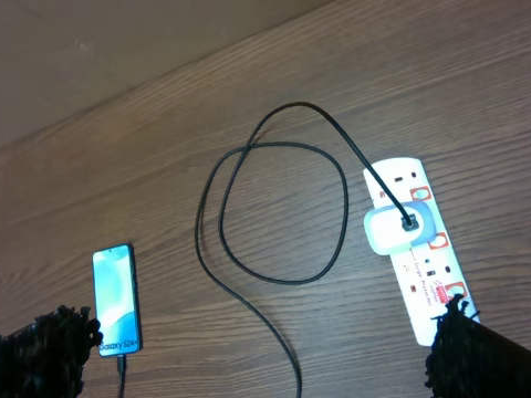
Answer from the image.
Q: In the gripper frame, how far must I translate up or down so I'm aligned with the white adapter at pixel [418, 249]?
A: down: 0.142m
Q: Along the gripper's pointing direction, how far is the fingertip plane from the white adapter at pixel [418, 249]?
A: 0.260m
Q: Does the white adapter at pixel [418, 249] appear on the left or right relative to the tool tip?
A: right
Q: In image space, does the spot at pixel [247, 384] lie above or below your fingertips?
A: below
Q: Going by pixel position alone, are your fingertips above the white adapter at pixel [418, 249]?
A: no
